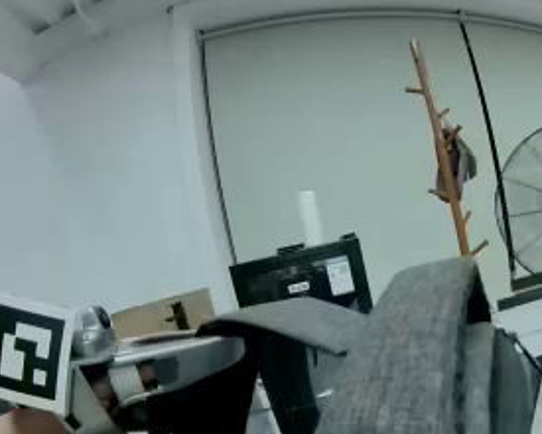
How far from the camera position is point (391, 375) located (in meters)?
0.06

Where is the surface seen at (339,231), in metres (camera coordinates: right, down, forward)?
(0.392, 0.077, 1.726)

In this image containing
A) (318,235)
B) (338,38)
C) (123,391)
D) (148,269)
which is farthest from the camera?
(338,38)

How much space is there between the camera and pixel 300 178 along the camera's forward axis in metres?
1.81

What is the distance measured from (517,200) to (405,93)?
1.04 m

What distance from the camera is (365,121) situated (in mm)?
1805

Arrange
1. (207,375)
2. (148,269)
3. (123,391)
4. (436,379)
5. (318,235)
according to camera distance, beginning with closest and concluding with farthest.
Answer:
(436,379), (123,391), (207,375), (318,235), (148,269)

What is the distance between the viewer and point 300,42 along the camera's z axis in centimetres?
195.8

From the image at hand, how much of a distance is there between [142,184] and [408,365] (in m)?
1.82

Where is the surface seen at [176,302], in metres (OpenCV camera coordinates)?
(-0.496, 0.410, 1.542)

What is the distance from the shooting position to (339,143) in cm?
180.8

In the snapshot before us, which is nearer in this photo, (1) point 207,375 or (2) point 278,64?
(1) point 207,375

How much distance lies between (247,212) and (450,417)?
1.80 m

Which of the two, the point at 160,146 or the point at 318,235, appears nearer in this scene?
the point at 318,235

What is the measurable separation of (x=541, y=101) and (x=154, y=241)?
2.70 metres

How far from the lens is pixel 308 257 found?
0.86 meters

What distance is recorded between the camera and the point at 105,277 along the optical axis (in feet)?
5.51

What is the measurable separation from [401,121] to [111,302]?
6.471 feet

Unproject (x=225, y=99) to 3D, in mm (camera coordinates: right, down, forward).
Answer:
(-296, -721, 1966)

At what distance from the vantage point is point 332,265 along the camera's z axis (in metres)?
0.85

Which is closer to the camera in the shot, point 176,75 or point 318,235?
point 318,235

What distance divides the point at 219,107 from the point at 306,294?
1490 millimetres

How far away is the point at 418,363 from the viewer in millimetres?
63
